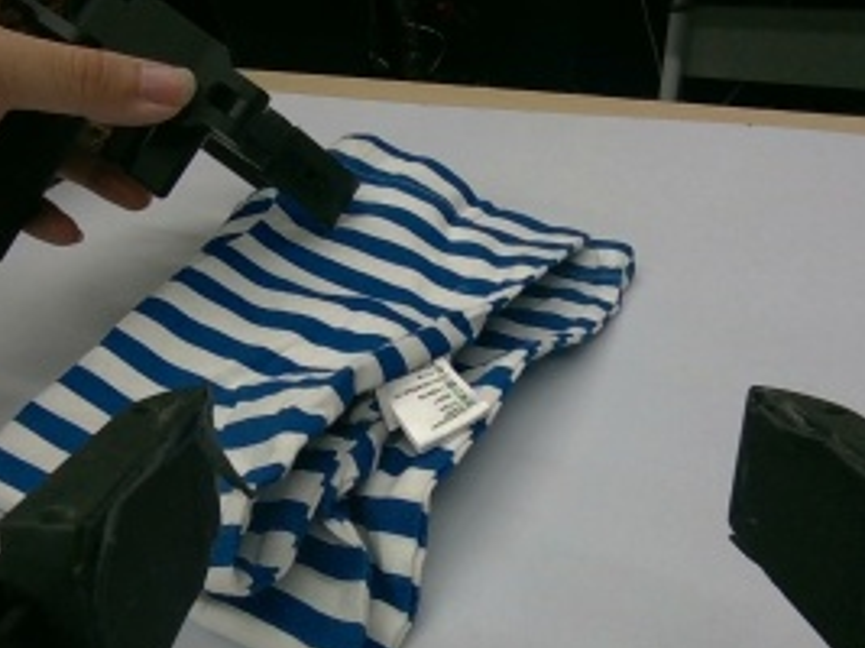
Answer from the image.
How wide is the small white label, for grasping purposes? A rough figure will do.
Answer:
Approximately 27 millimetres.
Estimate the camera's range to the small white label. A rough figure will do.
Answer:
Somewhere near 200 millimetres.
